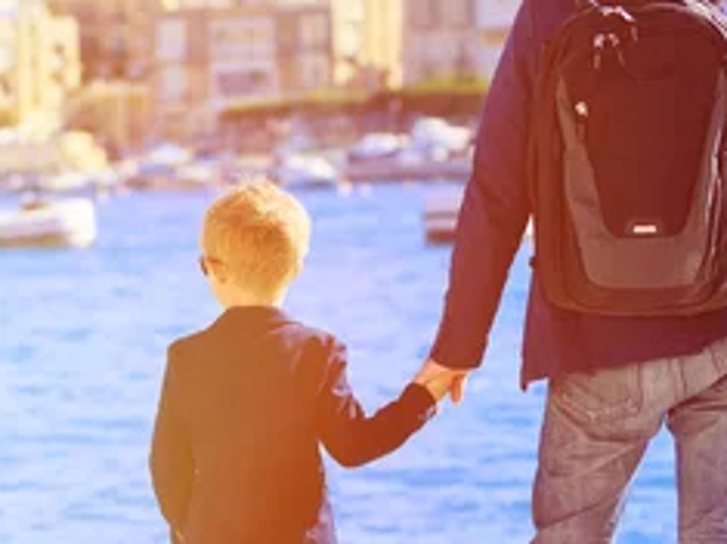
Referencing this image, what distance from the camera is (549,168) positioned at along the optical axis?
3.76 metres

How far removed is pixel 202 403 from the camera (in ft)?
12.9

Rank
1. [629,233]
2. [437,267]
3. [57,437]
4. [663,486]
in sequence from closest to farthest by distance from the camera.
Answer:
[629,233], [663,486], [57,437], [437,267]

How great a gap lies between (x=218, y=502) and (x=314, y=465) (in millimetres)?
113

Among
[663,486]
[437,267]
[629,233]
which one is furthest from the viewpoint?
[437,267]

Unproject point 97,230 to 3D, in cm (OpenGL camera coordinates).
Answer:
(-529, 83, -7095)

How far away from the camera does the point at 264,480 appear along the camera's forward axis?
390 cm

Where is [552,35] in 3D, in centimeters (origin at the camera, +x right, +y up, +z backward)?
(20, 25, -375)

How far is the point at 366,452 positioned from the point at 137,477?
19169 millimetres

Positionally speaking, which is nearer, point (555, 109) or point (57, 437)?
point (555, 109)

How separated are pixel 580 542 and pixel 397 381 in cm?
2792

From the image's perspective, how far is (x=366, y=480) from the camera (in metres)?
22.6

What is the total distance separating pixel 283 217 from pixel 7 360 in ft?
110

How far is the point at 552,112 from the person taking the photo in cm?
375

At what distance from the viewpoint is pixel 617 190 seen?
146 inches

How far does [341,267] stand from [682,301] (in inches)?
1893

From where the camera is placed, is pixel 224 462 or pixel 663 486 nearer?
pixel 224 462

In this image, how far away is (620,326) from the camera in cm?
376

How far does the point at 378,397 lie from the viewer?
97.6 ft

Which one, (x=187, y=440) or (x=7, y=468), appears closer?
(x=187, y=440)

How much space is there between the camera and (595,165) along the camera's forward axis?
3.73 metres

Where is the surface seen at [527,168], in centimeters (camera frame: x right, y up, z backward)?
(17, 11, -379)

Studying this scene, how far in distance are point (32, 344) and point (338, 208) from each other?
3792 centimetres
